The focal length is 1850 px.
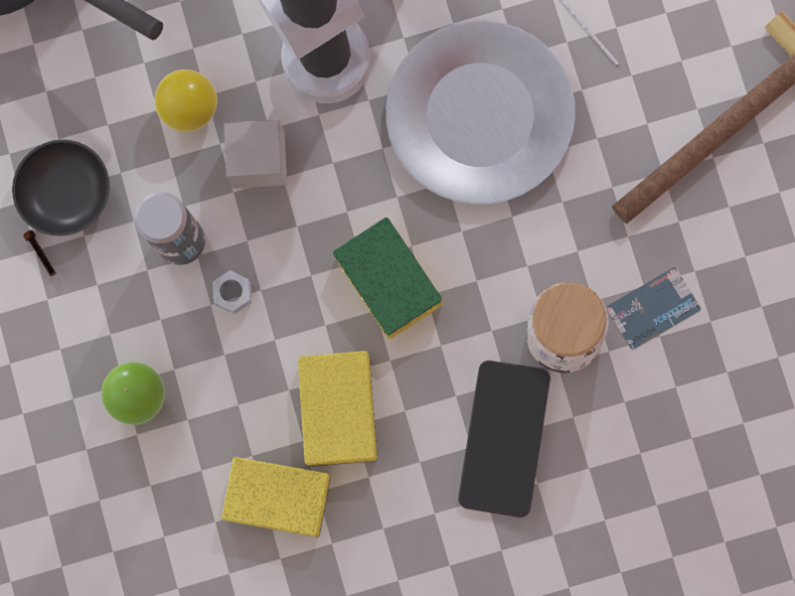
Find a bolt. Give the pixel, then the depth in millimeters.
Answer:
(39, 251), 1987 millimeters

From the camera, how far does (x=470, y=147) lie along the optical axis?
198.8cm

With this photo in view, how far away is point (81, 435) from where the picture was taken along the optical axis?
1964mm

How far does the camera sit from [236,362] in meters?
1.968

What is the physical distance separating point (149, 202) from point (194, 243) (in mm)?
89

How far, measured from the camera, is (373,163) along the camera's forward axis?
6.544ft

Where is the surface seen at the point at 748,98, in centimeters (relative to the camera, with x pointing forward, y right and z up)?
(196.1, 37.2, 21.1)

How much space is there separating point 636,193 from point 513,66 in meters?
0.195

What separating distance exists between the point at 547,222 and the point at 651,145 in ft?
0.458

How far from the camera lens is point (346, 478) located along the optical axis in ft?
6.376

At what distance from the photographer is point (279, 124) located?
1955 millimetres

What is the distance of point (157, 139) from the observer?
6.596 ft

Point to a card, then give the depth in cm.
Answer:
[653, 308], 195.5 cm

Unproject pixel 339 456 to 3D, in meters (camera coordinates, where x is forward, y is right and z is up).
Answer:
(1.916, -0.060, -0.164)

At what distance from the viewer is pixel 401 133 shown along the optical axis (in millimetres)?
1984

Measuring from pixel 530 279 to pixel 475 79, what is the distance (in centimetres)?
22.6
